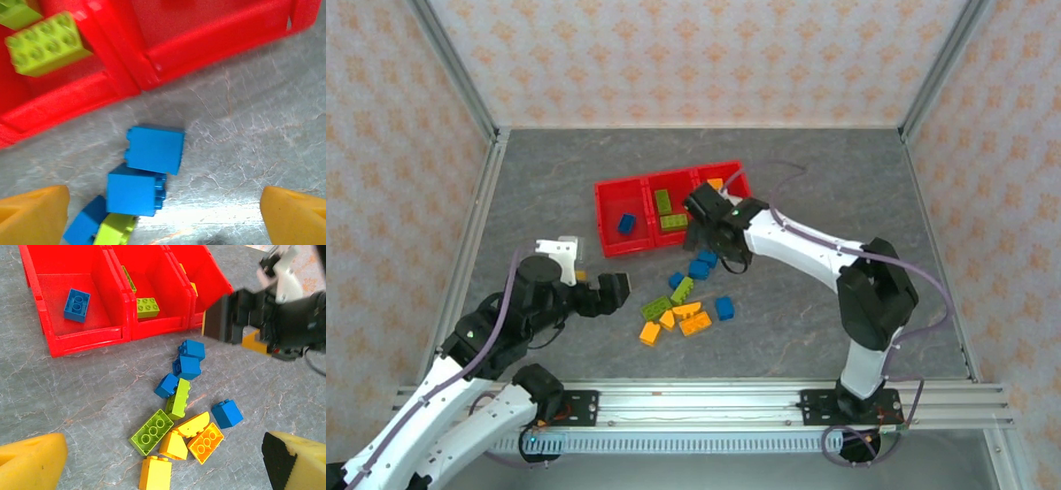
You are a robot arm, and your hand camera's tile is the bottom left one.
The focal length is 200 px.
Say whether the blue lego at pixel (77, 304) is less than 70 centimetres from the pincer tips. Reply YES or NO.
YES
